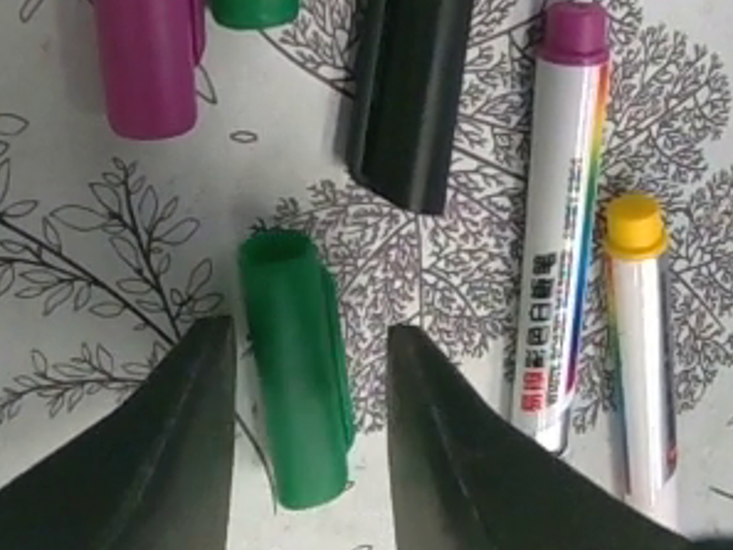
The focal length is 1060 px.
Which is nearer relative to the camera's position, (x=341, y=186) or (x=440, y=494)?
(x=440, y=494)

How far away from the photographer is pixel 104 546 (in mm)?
75

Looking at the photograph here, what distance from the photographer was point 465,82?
15.7 cm

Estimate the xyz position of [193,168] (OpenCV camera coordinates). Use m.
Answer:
(-0.023, -0.014, 0.139)

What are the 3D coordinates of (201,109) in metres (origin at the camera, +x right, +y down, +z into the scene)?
(-0.022, -0.022, 0.137)

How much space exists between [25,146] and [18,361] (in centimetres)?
2.9

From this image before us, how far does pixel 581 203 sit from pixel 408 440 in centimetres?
6.5

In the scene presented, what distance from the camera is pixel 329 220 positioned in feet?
0.506

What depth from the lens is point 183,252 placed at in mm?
144

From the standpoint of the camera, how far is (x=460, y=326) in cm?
17.6

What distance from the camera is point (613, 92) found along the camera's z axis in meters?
0.174

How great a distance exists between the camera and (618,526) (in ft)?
0.267

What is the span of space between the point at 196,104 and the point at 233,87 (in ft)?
0.039

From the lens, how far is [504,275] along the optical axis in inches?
6.96

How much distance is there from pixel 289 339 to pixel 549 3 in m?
0.064

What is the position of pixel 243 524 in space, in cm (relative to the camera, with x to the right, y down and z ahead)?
(-2.0, 3.9, 16.9)

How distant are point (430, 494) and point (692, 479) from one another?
0.153m

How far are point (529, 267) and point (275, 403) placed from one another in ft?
0.157

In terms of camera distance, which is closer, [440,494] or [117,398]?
[440,494]

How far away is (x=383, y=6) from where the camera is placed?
0.459 feet
